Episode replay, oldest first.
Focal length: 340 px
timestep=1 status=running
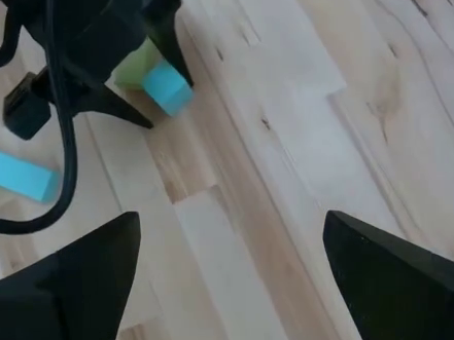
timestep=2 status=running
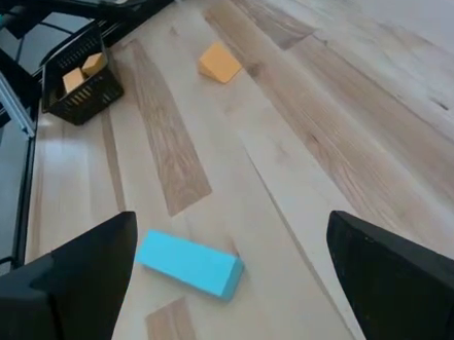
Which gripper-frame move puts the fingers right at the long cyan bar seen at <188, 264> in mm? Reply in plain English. Your fingertips get to the long cyan bar seen at <188, 264> if you move the hand 21 millimetres left, 101 millimetres down and 116 millimetres forward.
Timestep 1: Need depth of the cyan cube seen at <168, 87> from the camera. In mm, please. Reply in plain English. Along the camera's viewing axis, the cyan cube seen at <168, 87> is 276 millimetres out.
